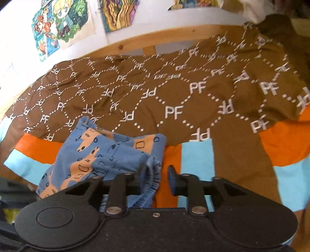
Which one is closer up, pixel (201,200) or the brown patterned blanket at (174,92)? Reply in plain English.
Pretty sure it's pixel (201,200).
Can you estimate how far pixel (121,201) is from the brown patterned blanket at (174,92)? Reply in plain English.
250 mm
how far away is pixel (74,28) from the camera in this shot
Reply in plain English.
Close to 497 mm.
